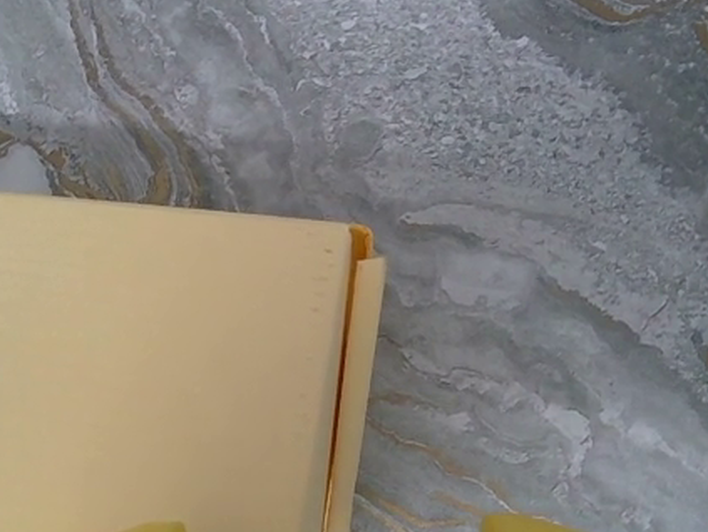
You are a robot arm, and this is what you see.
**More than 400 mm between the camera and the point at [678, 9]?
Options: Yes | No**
No

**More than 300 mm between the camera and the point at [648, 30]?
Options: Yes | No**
No

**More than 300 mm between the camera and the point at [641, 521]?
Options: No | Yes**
No

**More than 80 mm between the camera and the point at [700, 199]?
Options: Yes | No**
Yes

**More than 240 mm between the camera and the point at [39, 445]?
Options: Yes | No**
No

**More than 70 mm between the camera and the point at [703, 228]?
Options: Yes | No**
Yes

